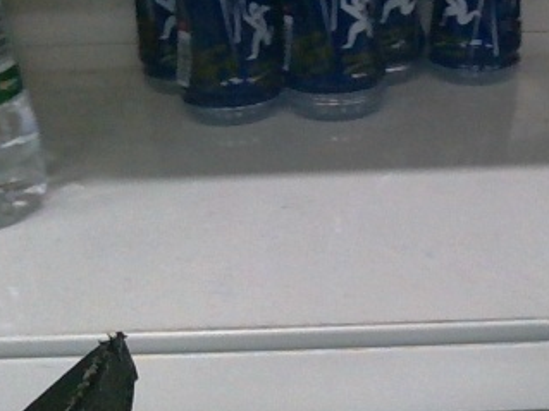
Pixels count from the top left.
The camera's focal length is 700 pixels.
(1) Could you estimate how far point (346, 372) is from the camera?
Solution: roughly 10.6 in
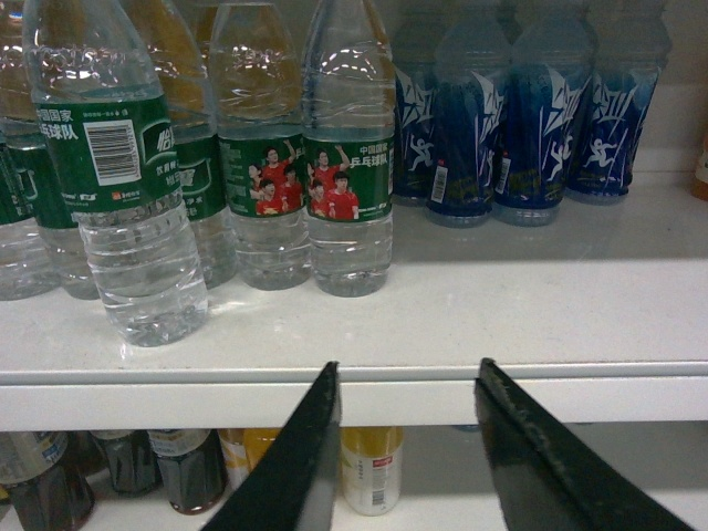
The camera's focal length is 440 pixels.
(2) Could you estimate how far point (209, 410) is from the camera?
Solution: roughly 10.5 in
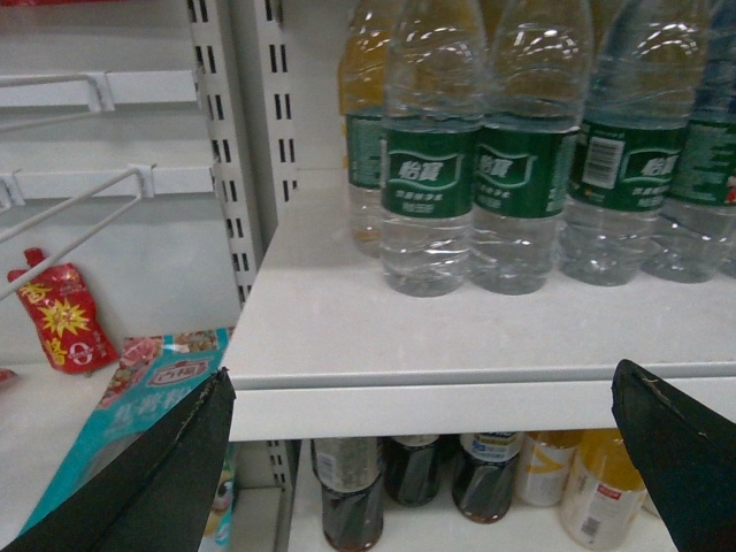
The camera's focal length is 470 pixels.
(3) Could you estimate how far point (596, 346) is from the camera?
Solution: roughly 11.2 in
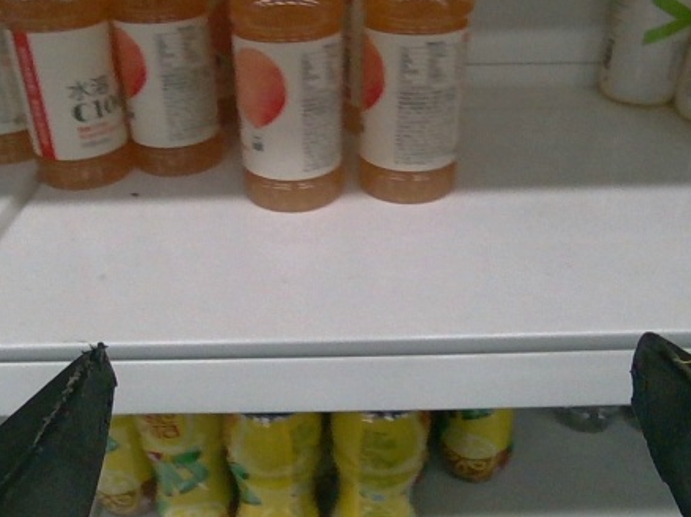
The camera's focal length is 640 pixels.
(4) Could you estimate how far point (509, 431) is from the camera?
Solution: roughly 21.2 in
